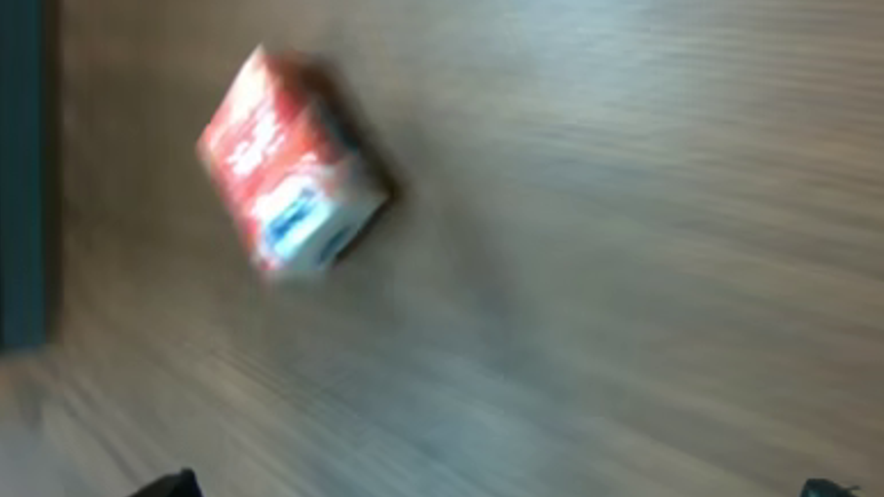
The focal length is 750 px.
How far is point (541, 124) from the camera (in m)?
0.23
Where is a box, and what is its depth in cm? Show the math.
Position in the image: (298, 182)
Edges: (233, 85), (337, 253)
Size in pixels = sqrt((337 - 233)^2 + (253 - 85)^2) = 198 px
Physical size: about 7.6 cm
Distance from the camera = focal length * physical size / size in pixels = 750 * 7.6 / 198 = 28.8 cm
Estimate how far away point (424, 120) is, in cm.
26.5
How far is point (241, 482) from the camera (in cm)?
36.5
